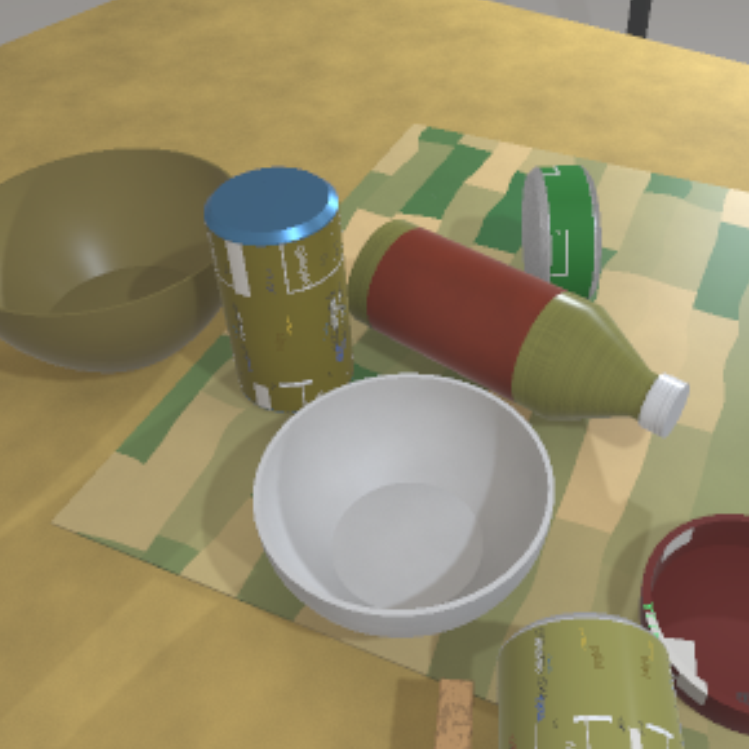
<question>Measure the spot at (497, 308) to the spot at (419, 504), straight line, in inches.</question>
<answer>4.2</answer>
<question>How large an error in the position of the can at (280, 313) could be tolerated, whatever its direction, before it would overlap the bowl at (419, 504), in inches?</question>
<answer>1.6</answer>
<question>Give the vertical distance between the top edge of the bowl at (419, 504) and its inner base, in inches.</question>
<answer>1.8</answer>
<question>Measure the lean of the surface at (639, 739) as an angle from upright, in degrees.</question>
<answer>68</answer>
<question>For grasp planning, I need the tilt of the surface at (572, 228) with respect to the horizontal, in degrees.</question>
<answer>49</answer>
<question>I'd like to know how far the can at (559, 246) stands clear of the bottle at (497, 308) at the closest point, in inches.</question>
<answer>0.4</answer>
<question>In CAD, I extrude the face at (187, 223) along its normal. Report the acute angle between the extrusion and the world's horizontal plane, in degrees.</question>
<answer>29</answer>
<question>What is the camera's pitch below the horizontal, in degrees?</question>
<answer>45</answer>
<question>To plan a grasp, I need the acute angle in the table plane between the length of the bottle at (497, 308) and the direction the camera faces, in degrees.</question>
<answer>47</answer>
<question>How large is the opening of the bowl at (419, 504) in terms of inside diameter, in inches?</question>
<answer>4.9</answer>
